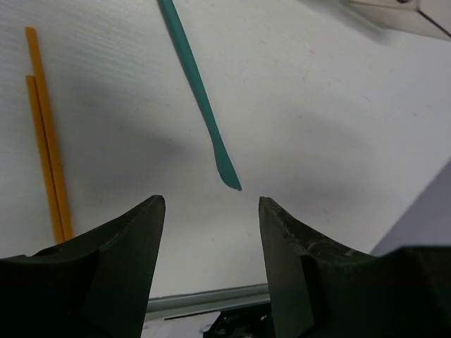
Input: Find the left/right offset of the teal spoon relative to the tips of the gripper.
Output: Right 1.1 cm.
Input: State the distance between the gripper fingertips and the thin orange stick at (30, 32).
Output: 12.7 cm.
Input: How far ahead of your fingertips is the teal spoon, counting only the way the gripper faces?
Output: 7.9 cm.
